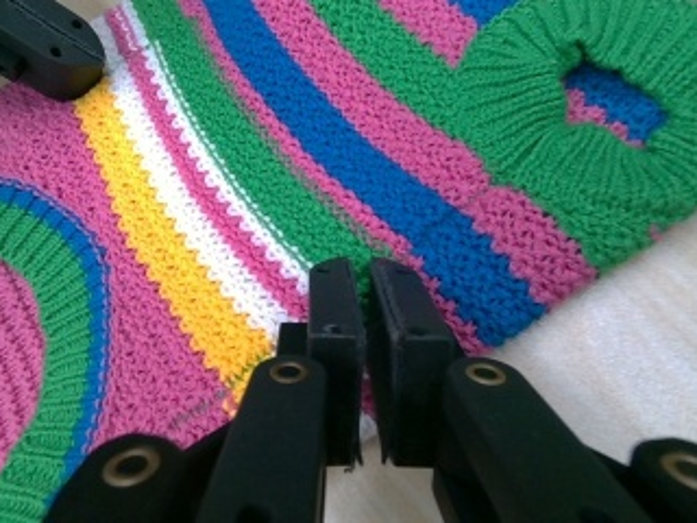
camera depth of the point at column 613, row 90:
12.2 cm
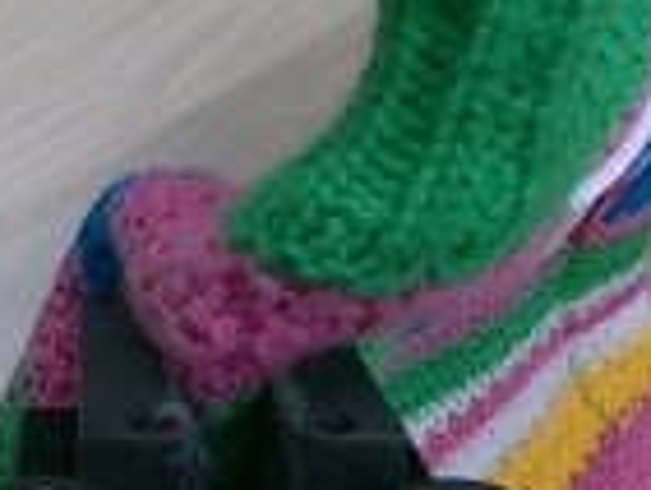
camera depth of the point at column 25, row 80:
24.3 cm
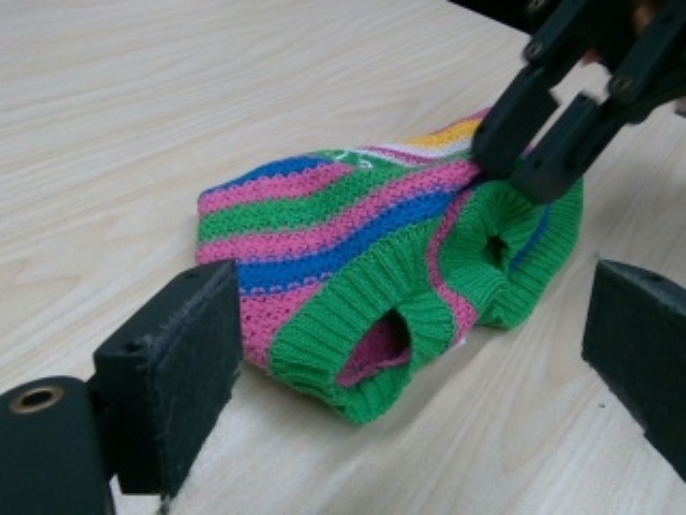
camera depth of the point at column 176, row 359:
7.2 cm
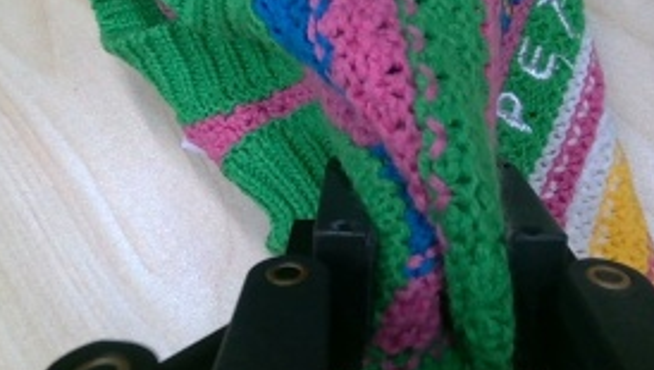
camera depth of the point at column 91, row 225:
15.3 cm
